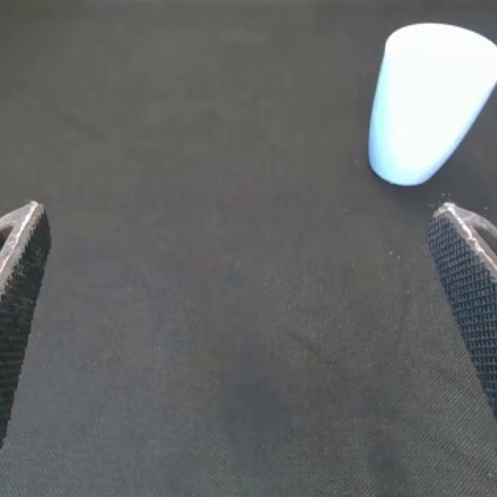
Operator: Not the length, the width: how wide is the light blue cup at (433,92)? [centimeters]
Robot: I'd estimate 7 centimeters.
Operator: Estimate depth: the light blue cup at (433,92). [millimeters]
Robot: 332 millimeters from the camera.
